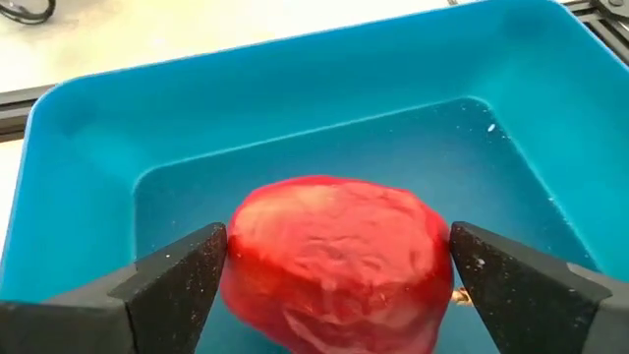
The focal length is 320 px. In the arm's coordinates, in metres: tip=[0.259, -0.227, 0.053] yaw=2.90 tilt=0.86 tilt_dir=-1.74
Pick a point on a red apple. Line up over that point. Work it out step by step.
Red apple: pixel (334, 257)
Going straight down, the gripper lands at: (344, 232)
Error right in the image ≈ -0.003 m
Error up in the image ≈ -0.011 m
Image right, in the arm's axes = (cos(yaw), sin(yaw)) = (cos(2.90), sin(2.90)) = (-0.971, 0.239)
Image up, in the arm's axes = (-sin(yaw), cos(yaw)) = (-0.239, -0.971)
Move = error right * image right + error up * image up = -0.003 * (-0.971, 0.239) + (-0.011) * (-0.239, -0.971) = (0.006, 0.010) m
Target = tip + move = (0.259, -0.227) + (0.006, 0.010) = (0.265, -0.217) m
Distance to move = sqrt(0.006^2 + 0.010^2) = 0.012 m
Lined up to begin with (within 0.02 m)? 0.012 < 0.02, so yes
